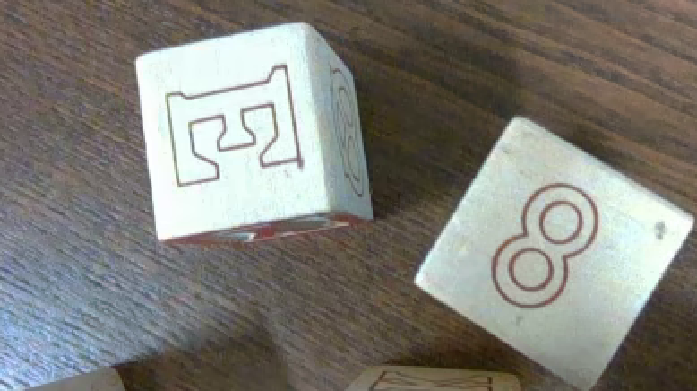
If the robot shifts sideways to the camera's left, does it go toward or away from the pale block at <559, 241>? Away from.
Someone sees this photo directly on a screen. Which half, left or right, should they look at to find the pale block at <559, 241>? Right.
